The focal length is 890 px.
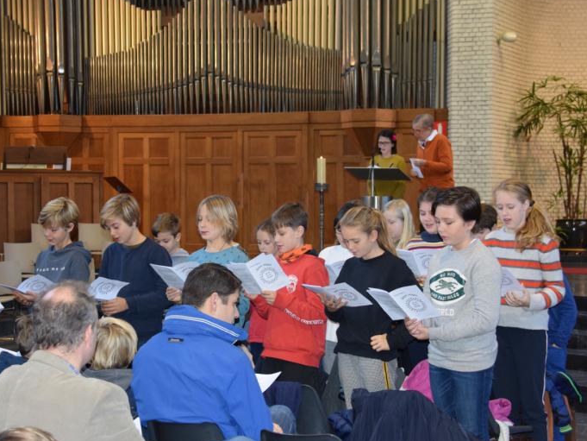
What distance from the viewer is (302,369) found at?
437 centimetres

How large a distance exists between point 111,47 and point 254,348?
864cm

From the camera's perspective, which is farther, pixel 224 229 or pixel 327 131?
pixel 327 131

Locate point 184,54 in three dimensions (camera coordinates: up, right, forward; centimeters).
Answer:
(232, -154, 1252)

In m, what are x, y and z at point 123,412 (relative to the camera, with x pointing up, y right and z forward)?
(-0.55, -0.49, 2.56)

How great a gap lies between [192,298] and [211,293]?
0.23ft

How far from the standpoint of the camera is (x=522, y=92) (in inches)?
502

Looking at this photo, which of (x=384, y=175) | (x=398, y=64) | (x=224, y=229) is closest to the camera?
(x=224, y=229)

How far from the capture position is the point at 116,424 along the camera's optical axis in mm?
2540

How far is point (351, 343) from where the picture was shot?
4219 millimetres

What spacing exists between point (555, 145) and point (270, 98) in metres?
4.41

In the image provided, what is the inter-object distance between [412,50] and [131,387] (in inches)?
369

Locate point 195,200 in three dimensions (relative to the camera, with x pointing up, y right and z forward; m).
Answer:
(0.29, -1.44, 13.00)

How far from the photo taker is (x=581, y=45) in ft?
45.2

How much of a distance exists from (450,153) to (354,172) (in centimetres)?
114

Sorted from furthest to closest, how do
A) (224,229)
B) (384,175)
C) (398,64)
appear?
(398,64) → (384,175) → (224,229)

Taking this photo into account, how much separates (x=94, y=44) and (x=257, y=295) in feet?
30.5

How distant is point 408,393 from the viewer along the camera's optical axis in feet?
10.2

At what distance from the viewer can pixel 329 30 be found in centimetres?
1201

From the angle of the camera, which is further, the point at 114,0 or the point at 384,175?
the point at 114,0

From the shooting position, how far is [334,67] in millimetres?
12095

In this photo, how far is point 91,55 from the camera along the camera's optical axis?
1279cm
